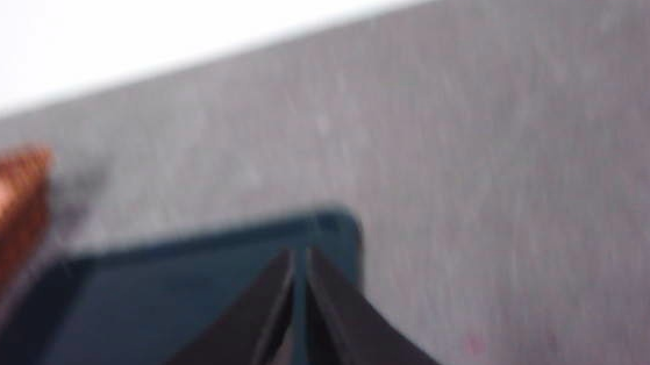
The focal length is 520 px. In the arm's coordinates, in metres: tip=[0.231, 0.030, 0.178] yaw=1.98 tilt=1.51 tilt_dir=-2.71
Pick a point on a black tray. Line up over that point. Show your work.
Black tray: pixel (149, 314)
Spot straight below the gripper: below the image
Error right in the image ≈ -0.152 m
Error up in the image ≈ 0.170 m
Image right, in the arm's axes = (cos(yaw), sin(yaw)) = (cos(1.98), sin(1.98)) = (-0.398, 0.917)
Image up, in the arm's axes = (-sin(yaw), cos(yaw)) = (-0.917, -0.398)
Move = error right × image right + error up × image up = -0.152 × (-0.398, 0.917) + 0.170 × (-0.917, -0.398) = (-0.095, -0.207) m
Goal = tip + move = (0.231, 0.030) + (-0.095, -0.207) = (0.136, -0.177) m
Length of the move = √((-0.095)² + (-0.207)²) = 0.228 m
Lined up already (within 0.02 m)? 0.228 ≥ 0.02, so no
